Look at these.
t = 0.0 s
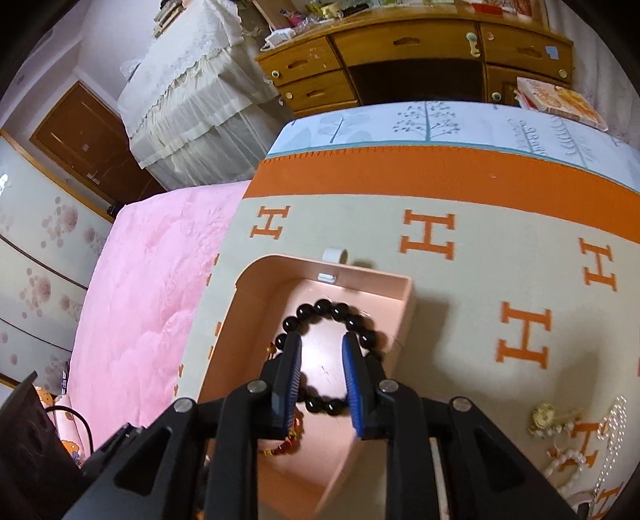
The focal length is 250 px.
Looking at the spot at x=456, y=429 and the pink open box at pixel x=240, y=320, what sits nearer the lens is the spot at x=456, y=429.
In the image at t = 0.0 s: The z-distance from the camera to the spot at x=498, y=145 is 0.187 m.
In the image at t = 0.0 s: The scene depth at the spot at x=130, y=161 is 2.064 m.
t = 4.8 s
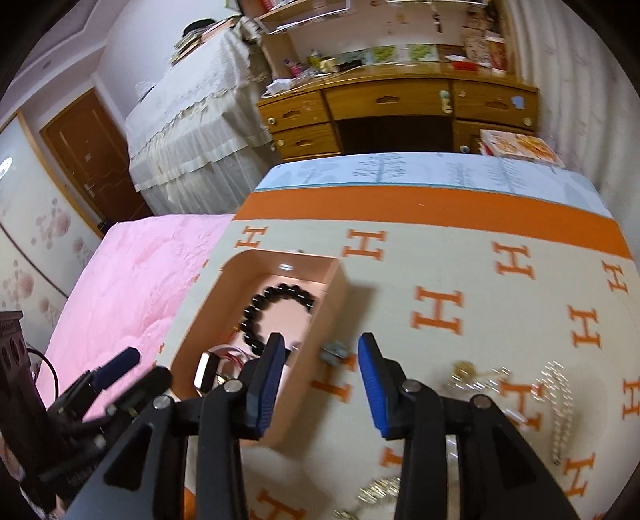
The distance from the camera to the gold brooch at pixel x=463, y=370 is 0.162 m.
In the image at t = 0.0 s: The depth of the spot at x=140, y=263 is 0.722 m.
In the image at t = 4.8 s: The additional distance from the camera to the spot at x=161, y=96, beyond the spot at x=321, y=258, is 0.809 m.
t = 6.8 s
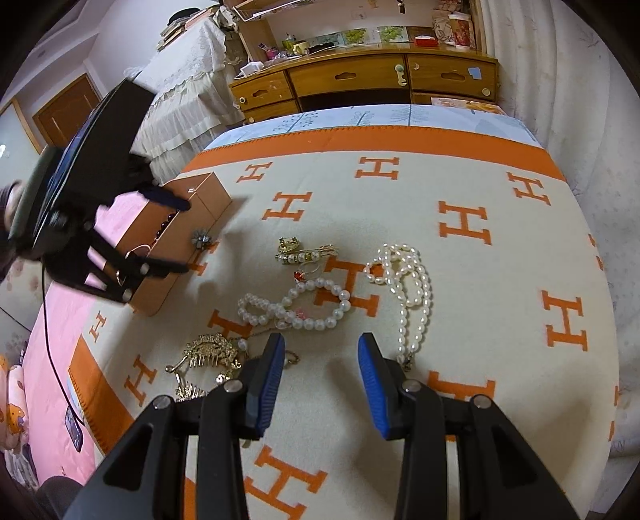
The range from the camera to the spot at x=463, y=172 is 0.211 m.
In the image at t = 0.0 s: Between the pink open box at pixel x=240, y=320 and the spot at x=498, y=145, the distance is 0.318 m.
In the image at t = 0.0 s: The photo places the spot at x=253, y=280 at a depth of 0.199 m.
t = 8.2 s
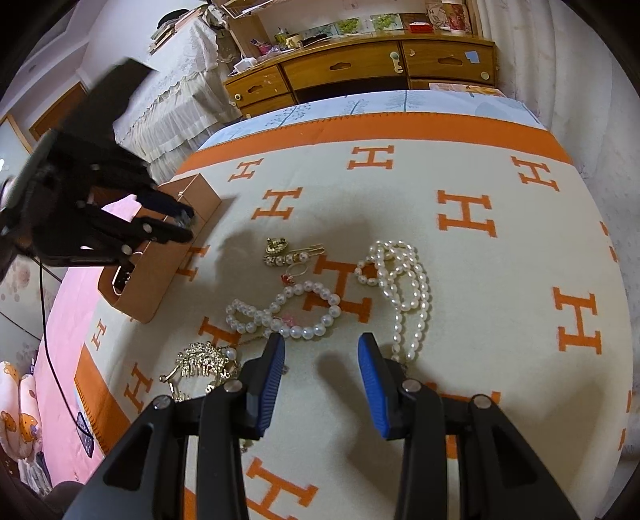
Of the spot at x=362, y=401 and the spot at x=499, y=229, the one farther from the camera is the spot at x=499, y=229.
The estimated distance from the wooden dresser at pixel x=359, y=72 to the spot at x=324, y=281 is 0.941 m.
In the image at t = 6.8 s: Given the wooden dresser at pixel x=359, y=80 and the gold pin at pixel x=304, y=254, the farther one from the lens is the wooden dresser.
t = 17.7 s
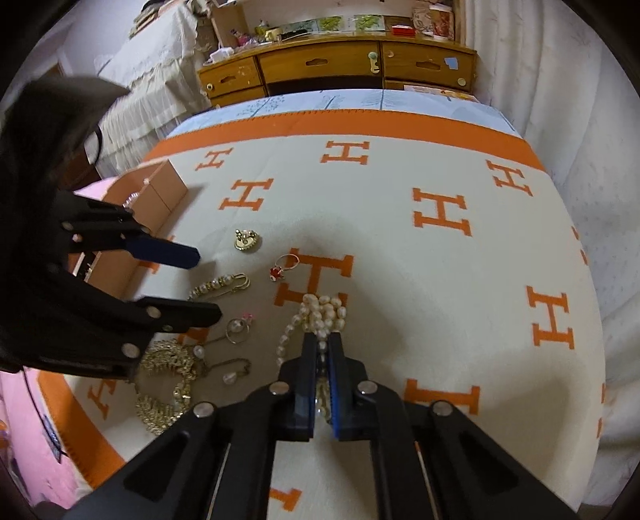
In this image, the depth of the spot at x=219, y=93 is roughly 0.845 m.
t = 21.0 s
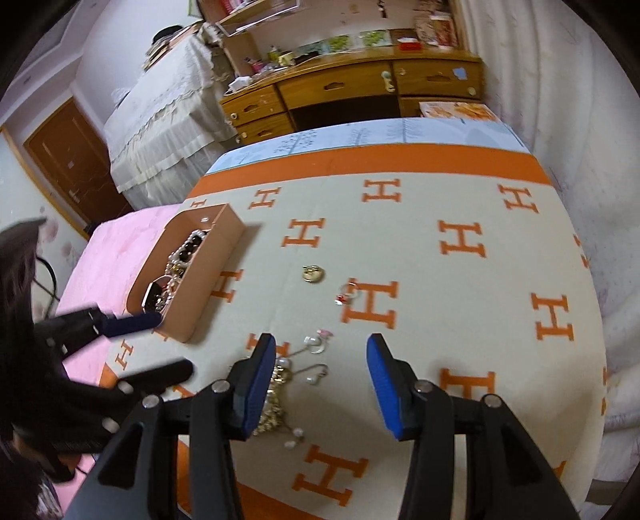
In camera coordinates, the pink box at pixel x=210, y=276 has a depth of 0.273 m.
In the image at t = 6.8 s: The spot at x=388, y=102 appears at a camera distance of 0.777 m.
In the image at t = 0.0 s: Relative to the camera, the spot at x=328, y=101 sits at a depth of 0.828 m.
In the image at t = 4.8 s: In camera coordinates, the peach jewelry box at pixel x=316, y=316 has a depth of 0.193 m.
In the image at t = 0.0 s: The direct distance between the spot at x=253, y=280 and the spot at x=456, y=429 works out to 0.180 m.
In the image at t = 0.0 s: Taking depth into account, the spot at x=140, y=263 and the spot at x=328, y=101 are 0.979 m apart.
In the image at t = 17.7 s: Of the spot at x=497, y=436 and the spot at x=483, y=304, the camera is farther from the spot at x=483, y=304.
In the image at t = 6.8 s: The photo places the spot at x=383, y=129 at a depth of 0.299 m.
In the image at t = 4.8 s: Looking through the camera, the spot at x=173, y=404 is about 0.065 m away.
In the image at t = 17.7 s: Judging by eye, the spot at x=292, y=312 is 0.150 m from the camera.
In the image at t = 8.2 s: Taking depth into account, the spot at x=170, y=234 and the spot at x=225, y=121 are 1.243 m apart.
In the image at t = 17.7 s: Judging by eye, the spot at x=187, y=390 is 0.130 m from the camera.
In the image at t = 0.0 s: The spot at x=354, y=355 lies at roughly 0.100 m from the camera.
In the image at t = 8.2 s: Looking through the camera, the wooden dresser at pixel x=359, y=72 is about 0.683 m away.
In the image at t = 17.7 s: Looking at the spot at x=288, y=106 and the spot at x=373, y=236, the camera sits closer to the spot at x=373, y=236.
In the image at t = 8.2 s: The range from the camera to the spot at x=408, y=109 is 0.269 m.
